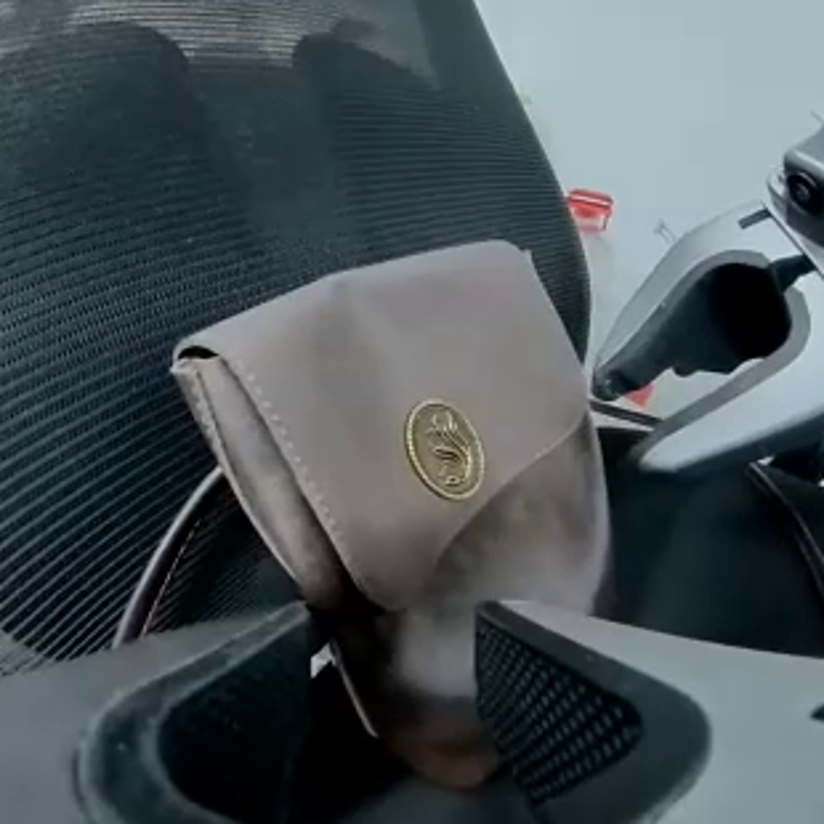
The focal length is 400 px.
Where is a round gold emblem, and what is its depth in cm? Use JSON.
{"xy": [447, 455], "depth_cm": 11.9}
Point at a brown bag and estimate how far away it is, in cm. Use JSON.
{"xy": [394, 418], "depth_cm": 11.2}
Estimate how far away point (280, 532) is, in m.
0.095
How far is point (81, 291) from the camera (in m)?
0.097
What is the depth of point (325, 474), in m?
0.099
